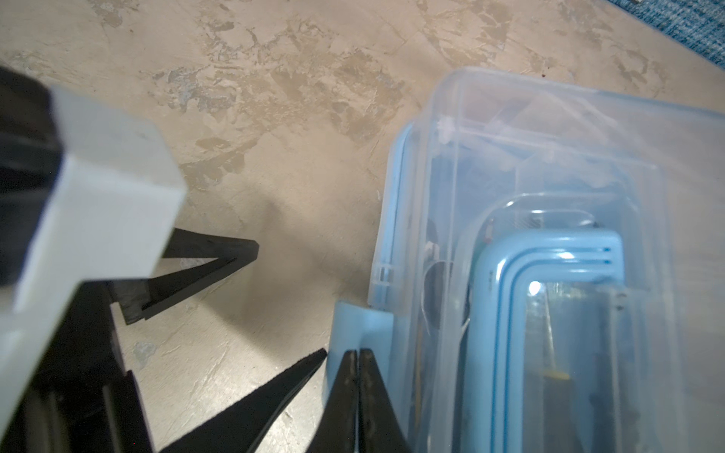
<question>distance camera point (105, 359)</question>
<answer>approx. 8.8 centimeters</answer>
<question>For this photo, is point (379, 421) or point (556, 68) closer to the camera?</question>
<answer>point (379, 421)</answer>
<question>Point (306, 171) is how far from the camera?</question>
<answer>approx. 22.7 centimeters</answer>
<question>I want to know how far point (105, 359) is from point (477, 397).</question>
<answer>approx. 12.6 centimeters</answer>
